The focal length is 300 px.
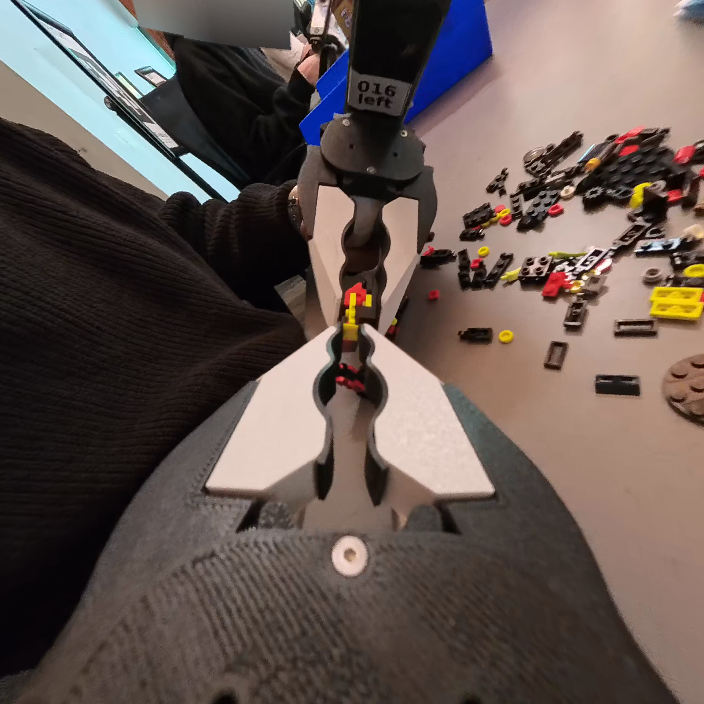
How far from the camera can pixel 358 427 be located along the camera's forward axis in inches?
9.05

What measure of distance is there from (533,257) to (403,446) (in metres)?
0.197

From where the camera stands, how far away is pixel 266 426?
0.079 metres

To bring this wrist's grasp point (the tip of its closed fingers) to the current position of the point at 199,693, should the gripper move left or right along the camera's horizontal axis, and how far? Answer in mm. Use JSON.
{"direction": "left", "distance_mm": 19}

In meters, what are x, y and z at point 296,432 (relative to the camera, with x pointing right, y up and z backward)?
(-0.014, -0.021, -0.077)

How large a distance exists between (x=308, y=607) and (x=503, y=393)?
162 millimetres

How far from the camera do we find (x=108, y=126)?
2.955m

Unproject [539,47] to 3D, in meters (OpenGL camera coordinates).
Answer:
(0.213, 0.346, -0.335)

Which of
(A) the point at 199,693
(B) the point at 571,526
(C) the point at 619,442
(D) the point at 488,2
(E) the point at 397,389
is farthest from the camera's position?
(D) the point at 488,2

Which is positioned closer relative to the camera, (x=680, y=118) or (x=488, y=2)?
(x=680, y=118)

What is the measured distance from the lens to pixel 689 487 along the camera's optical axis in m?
0.114

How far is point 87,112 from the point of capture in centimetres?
281.3

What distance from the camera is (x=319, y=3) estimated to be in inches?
31.61

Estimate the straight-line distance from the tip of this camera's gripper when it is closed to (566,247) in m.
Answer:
0.158

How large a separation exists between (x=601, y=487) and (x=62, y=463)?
28.8cm

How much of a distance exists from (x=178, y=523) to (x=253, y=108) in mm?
1226

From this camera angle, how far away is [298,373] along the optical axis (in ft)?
0.322

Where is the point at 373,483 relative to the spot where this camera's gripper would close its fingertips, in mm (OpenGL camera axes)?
(6, -49, 75)

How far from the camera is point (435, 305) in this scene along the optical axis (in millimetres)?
242

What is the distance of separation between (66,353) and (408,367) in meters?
0.232

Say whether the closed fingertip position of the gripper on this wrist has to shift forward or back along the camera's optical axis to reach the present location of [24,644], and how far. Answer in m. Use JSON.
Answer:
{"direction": "forward", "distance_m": 0.028}

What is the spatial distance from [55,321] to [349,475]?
22.7 centimetres

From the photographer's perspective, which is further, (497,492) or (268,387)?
(268,387)

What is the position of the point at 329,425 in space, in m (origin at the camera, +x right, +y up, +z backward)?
(-0.006, -0.020, -0.080)

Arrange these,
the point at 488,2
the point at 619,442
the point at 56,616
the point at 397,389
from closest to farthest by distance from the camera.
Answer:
the point at 397,389, the point at 619,442, the point at 56,616, the point at 488,2

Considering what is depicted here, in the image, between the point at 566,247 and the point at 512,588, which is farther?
the point at 566,247

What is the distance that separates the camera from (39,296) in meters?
0.199
